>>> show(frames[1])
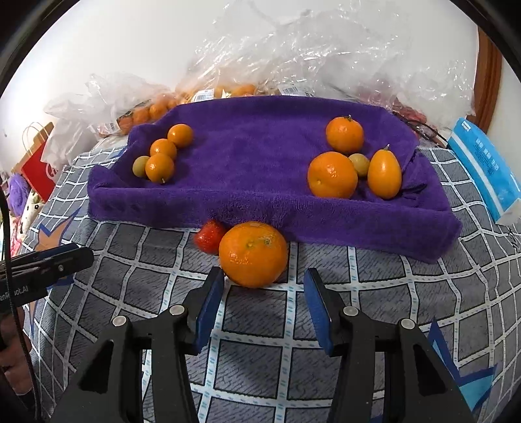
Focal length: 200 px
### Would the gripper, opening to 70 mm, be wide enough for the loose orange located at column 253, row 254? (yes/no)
yes

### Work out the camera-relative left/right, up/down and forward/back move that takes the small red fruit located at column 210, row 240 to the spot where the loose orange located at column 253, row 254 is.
29 mm right, 6 mm down, 19 mm back

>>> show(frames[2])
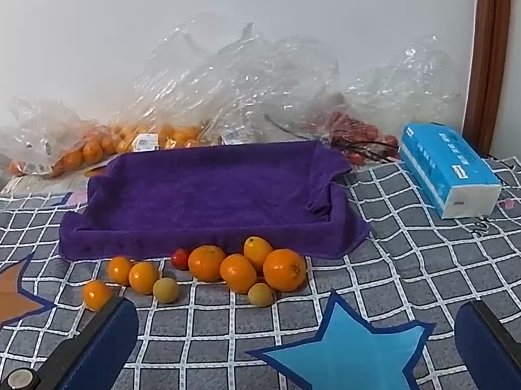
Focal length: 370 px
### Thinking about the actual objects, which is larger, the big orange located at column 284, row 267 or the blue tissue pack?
the blue tissue pack

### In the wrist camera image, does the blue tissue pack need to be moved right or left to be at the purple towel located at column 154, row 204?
left

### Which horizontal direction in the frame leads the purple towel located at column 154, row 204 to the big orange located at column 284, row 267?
right

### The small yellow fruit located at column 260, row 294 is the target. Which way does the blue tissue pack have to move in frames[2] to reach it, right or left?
left

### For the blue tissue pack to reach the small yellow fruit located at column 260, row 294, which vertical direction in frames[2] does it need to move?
down

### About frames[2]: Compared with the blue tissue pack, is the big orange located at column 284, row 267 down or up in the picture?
down

